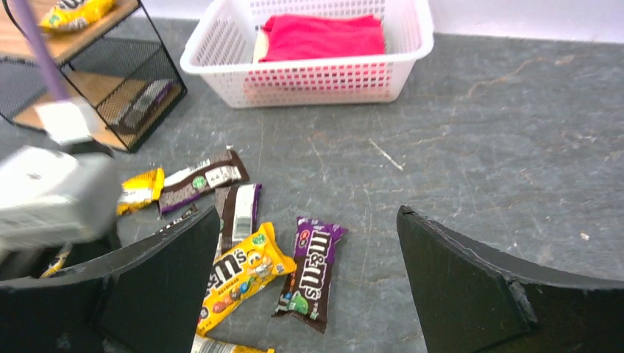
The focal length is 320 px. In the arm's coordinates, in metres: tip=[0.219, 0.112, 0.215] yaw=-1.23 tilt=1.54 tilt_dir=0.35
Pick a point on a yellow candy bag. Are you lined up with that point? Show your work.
Yellow candy bag: pixel (254, 261)
Going straight down, the gripper lands at: (338, 321)
Offset right in the picture ≈ -0.084 m
Offset up in the picture ≈ 0.056 m
Picture right, in the arm's axes = (cos(yaw), sin(yaw)) = (cos(-1.23), sin(-1.23)) = (0.334, -0.942)
Picture up, in the arm's axes = (-sin(yaw), cos(yaw)) = (0.942, 0.334)
Move = offset right × picture right + offset up × picture up = -0.084 × (0.334, -0.942) + 0.056 × (0.942, 0.334) = (0.025, 0.098) m
Target = tip + move = (0.219, 0.112) + (0.025, 0.098) = (0.244, 0.210) m
Distance to move = √(0.025² + 0.098²) = 0.101 m
Lined up (within 0.02 m)? 0.101 ≥ 0.02, so no
